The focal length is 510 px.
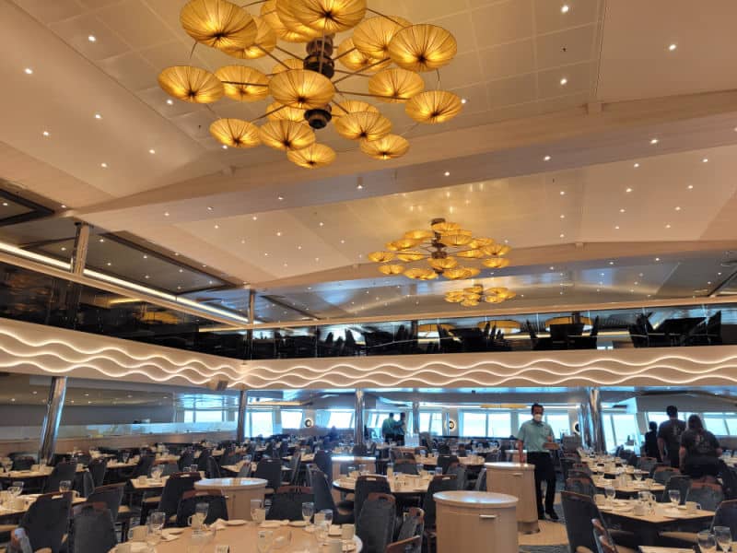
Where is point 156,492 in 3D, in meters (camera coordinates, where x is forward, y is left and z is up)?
(7.53, 3.13, -3.18)

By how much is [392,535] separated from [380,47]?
4.09 meters

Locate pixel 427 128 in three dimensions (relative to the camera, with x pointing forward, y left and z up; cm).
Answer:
(841, -98, 244)

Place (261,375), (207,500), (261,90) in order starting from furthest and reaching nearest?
(261,375)
(261,90)
(207,500)

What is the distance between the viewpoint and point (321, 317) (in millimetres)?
23875

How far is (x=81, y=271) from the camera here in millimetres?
11539

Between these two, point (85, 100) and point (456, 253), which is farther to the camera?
point (456, 253)

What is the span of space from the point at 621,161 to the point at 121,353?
1130 cm

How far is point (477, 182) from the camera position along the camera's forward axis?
9.85 metres

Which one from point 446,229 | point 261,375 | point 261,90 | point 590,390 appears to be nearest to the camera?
point 261,90

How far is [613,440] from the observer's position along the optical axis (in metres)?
22.5

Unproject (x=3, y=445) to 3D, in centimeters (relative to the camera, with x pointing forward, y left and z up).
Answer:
(1123, 803, -372)

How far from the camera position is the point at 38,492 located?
8.34 meters

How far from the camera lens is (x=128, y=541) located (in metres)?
3.35

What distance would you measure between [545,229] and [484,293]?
7.49ft

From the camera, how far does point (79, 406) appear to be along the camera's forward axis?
17.2 metres

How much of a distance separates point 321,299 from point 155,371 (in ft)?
28.9

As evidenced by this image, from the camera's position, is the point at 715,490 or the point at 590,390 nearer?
the point at 715,490

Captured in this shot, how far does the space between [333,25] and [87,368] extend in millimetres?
9749

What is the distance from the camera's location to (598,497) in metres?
5.25

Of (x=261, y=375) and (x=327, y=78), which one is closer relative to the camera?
(x=327, y=78)

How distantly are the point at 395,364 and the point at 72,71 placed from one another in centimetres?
1011

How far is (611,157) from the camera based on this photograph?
820 cm
